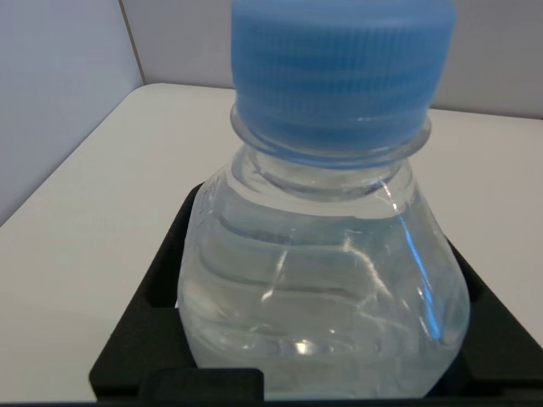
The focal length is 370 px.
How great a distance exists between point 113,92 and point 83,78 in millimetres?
43

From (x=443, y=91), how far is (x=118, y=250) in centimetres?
30.8

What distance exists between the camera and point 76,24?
30.3cm

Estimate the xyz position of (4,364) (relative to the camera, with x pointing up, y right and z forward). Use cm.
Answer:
(-8.5, -14.1, 18.9)

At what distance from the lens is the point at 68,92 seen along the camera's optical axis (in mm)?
307

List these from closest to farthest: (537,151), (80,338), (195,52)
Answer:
(80,338), (537,151), (195,52)

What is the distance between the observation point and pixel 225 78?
379mm

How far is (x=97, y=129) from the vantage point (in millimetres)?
342

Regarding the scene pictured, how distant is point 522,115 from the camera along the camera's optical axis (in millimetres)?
334

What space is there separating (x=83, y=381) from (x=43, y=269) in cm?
8.5

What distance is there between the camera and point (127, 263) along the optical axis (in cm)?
23.4

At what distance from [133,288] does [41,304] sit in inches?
2.10

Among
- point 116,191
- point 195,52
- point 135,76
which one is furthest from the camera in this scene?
point 135,76

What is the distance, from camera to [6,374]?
0.185 meters

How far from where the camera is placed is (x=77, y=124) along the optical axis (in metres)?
0.323

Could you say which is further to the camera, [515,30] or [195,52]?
[195,52]

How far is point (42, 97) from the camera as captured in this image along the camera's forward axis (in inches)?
11.12

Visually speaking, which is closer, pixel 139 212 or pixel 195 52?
pixel 139 212

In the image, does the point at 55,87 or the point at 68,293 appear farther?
the point at 55,87

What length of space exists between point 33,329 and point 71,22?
240mm

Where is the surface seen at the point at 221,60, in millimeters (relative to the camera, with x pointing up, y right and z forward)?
(143, -50, 365)

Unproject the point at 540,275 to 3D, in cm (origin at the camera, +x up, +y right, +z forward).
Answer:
(-4.4, 16.5, 22.1)

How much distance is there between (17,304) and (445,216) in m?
0.282
